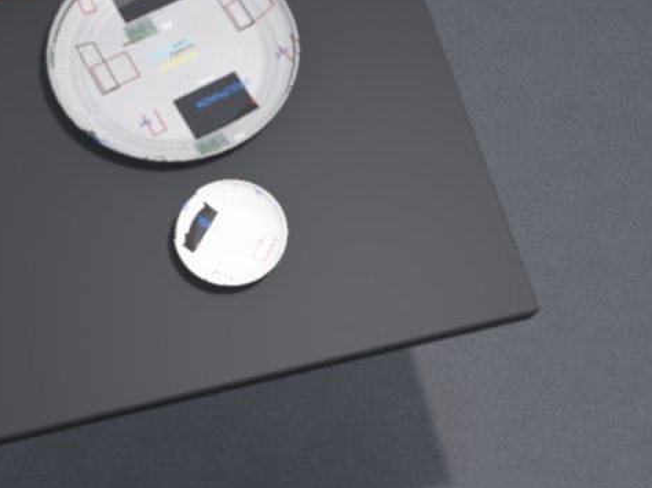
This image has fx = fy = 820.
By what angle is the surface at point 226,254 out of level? 0°
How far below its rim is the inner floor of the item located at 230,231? 2cm
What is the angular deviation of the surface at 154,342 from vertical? 90°
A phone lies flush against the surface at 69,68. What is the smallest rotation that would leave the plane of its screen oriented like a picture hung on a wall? 61°
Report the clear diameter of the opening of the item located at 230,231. 9cm
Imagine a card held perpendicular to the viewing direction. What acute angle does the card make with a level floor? 21°
